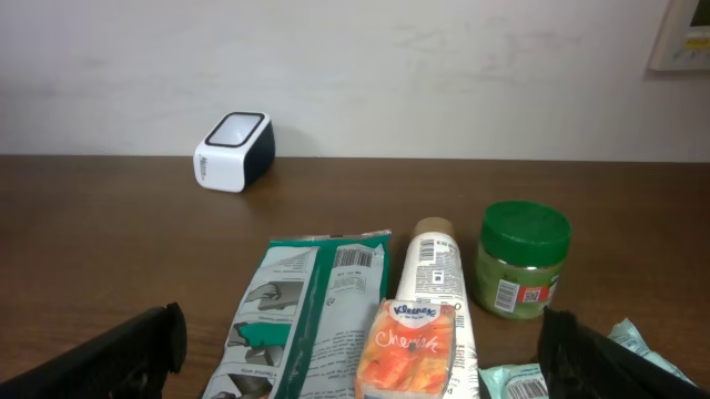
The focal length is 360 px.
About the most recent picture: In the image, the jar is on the right.
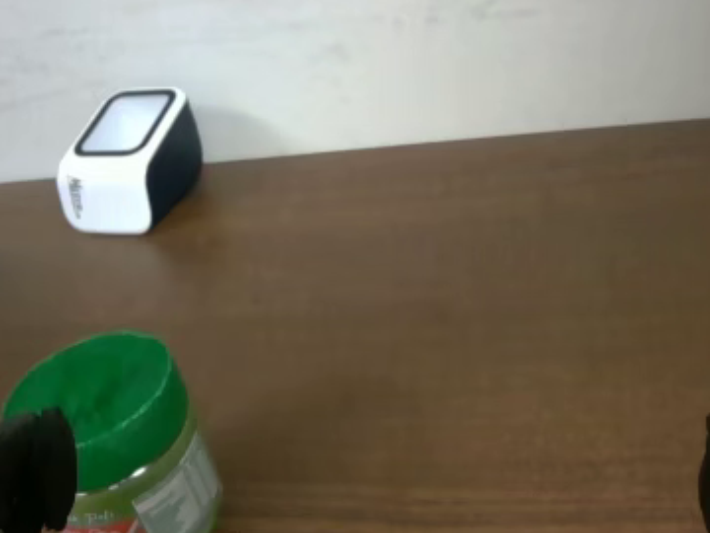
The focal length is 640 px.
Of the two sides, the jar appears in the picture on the left.
